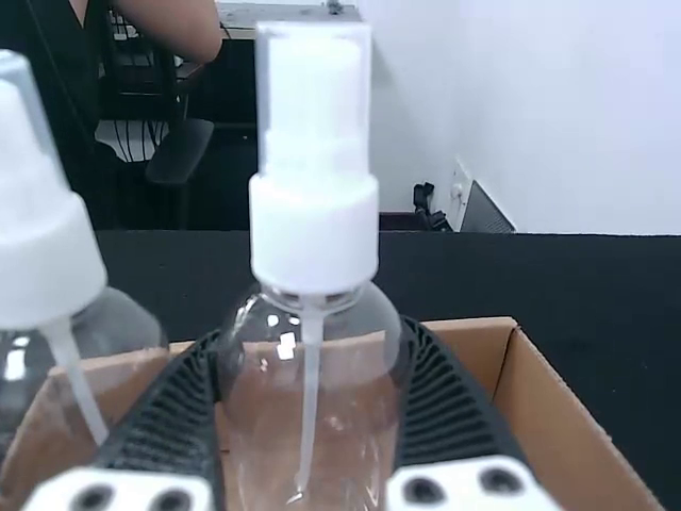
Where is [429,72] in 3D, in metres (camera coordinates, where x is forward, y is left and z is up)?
(1.509, -0.297, 0.552)

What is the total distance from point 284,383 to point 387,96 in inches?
62.37

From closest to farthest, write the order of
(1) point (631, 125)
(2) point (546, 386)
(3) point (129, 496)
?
(3) point (129, 496)
(2) point (546, 386)
(1) point (631, 125)

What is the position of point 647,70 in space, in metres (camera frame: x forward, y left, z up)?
(0.713, -0.462, 0.265)

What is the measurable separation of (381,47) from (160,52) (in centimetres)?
81.5

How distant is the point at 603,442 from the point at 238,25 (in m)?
1.517

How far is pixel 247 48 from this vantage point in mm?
1455

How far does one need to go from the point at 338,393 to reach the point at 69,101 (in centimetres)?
61.7

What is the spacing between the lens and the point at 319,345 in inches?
4.00

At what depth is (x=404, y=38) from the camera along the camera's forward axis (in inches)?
58.19

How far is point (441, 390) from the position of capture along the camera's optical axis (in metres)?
0.100

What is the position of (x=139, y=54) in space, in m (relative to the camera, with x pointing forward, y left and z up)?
(0.961, 0.384, 0.387)

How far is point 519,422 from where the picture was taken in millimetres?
192

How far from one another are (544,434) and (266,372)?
126mm

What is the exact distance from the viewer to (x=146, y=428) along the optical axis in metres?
0.088

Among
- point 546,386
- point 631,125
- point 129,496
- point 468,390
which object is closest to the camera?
point 129,496

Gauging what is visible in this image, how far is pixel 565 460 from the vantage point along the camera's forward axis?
0.555 ft

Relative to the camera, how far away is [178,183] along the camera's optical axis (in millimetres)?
673

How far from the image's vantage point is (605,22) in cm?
80.5

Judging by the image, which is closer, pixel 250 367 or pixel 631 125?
pixel 250 367

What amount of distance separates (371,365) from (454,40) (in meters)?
1.532

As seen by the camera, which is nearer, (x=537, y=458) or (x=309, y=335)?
(x=309, y=335)

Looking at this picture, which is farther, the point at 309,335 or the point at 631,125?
the point at 631,125
